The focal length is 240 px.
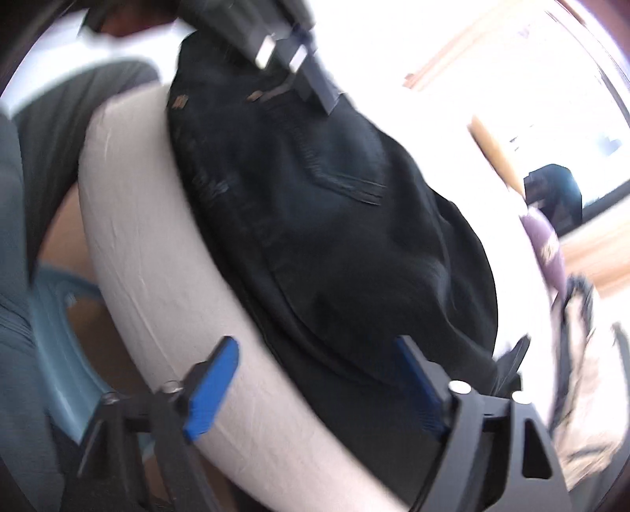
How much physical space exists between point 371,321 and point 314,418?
0.07 m

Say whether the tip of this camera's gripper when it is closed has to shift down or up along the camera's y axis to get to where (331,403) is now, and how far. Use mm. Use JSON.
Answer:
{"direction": "down", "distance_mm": 44}

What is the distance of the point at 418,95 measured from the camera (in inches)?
22.43

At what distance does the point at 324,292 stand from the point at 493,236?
19.14 inches

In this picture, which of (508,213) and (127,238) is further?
(508,213)

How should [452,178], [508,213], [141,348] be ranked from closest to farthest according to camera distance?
[141,348], [452,178], [508,213]

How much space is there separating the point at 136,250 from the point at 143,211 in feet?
0.09

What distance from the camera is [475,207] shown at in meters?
0.41

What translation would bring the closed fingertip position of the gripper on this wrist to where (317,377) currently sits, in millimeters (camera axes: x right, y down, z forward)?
(0, 26, 4)

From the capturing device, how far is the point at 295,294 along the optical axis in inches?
5.43

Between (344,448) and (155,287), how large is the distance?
15.8 cm

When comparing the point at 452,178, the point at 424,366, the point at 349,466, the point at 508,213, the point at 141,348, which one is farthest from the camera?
the point at 508,213

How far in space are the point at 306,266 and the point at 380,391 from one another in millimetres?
90

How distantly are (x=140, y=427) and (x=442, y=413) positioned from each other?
9.6cm

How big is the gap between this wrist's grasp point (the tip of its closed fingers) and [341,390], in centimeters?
3.8

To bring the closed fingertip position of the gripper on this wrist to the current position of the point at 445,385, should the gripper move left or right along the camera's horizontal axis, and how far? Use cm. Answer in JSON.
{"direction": "right", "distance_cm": 4.4}

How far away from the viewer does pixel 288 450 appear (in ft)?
0.40

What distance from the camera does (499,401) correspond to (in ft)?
0.18

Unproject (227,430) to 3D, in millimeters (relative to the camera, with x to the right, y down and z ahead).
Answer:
(-51, 92, 112)

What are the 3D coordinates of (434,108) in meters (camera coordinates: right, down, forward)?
(0.385, -0.527, 0.591)

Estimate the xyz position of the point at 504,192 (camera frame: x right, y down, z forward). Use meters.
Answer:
(0.734, -0.306, 0.702)

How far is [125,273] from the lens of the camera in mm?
112

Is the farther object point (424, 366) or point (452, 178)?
point (452, 178)

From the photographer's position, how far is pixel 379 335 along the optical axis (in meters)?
0.13

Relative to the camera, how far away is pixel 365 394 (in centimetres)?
13.4

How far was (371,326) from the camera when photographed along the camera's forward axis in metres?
0.13
